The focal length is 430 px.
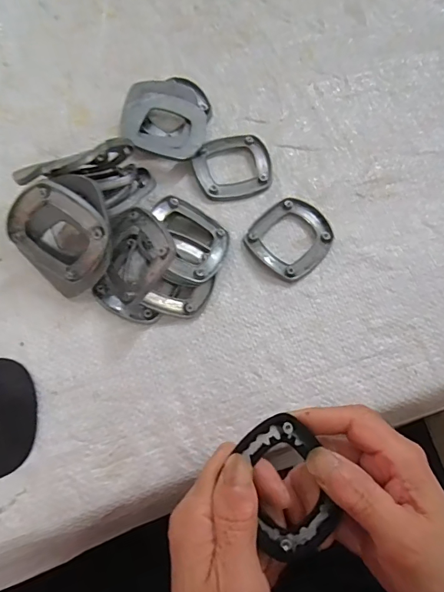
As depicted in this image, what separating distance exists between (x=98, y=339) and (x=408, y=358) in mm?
216

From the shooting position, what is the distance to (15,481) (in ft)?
0.862

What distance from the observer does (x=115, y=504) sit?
26.6 cm

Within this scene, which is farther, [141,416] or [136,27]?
[136,27]

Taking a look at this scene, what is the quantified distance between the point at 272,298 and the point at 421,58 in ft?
0.910

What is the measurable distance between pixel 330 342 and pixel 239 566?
0.159 meters

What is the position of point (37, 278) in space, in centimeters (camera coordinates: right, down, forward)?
(-13.4, -1.3, 31.3)

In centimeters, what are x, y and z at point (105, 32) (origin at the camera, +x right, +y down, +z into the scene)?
(-10.6, -24.1, 39.4)

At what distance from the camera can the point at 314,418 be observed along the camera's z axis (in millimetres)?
230

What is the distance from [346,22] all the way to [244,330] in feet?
1.055

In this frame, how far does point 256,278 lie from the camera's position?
31.8cm

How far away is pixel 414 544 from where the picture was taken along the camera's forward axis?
193 mm

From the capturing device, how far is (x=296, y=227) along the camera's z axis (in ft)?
1.088

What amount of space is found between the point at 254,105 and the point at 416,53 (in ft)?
0.544

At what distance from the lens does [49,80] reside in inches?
14.65

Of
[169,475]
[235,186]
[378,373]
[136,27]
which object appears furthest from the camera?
[136,27]

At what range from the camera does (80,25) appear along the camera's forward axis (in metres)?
0.395

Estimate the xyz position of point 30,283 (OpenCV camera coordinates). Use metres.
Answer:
(-0.138, -0.009, 0.311)

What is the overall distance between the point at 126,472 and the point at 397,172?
0.992ft

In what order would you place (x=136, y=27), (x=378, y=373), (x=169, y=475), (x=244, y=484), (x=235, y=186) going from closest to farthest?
(x=244, y=484), (x=169, y=475), (x=378, y=373), (x=235, y=186), (x=136, y=27)

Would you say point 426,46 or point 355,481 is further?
point 426,46

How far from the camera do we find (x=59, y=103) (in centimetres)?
36.7

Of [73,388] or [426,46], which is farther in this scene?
[426,46]
